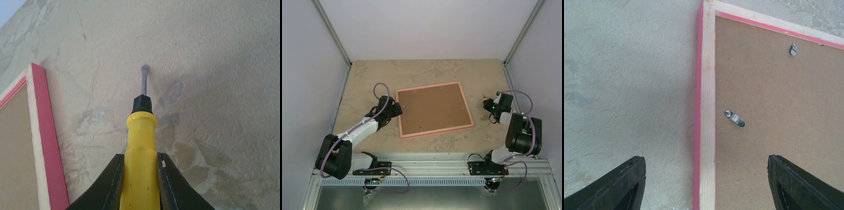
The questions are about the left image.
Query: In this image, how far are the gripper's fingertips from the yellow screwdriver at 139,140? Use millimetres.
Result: 15
